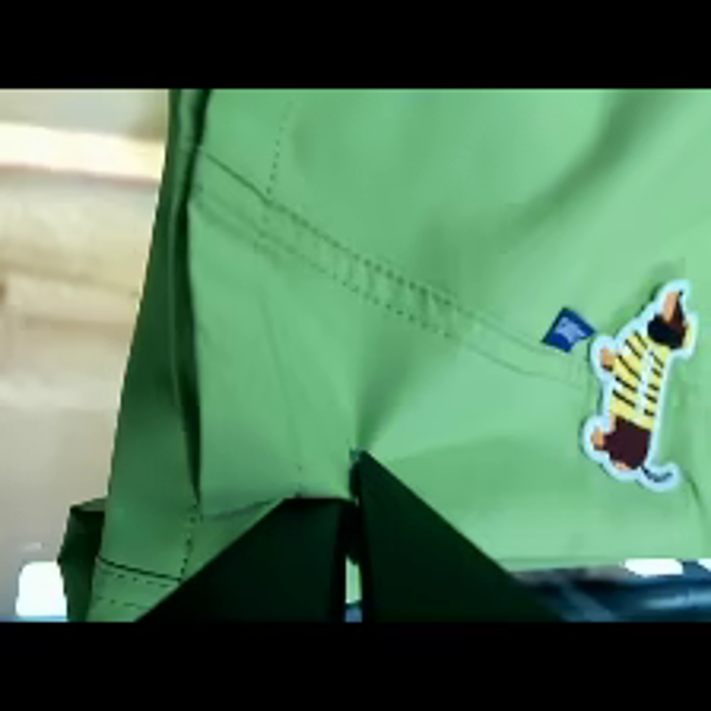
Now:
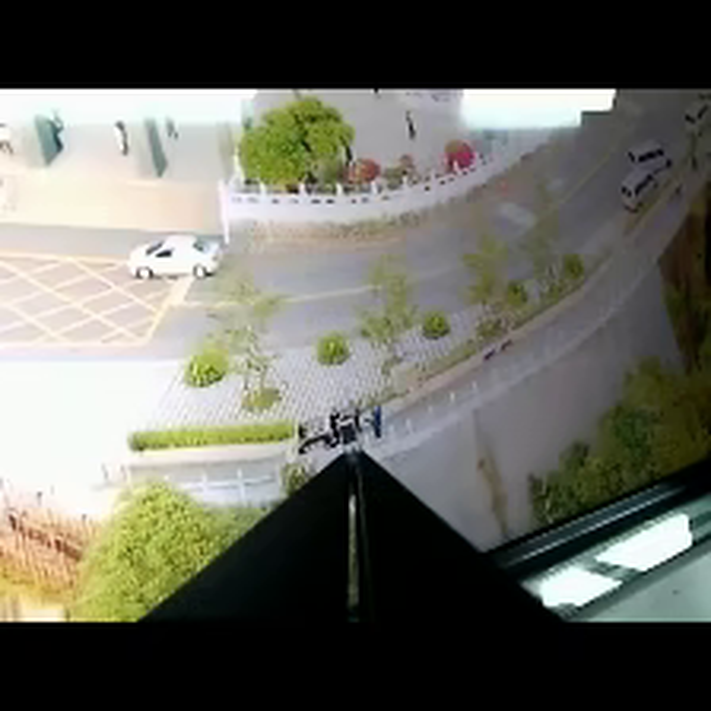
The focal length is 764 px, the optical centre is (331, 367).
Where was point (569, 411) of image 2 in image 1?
out of view
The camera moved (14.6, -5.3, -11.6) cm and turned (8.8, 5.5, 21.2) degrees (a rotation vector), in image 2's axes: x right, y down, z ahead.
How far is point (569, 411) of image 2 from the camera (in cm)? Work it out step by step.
Same point in image 1: out of view, so can't triangulate
Estimated depth ≈ 53.9 cm
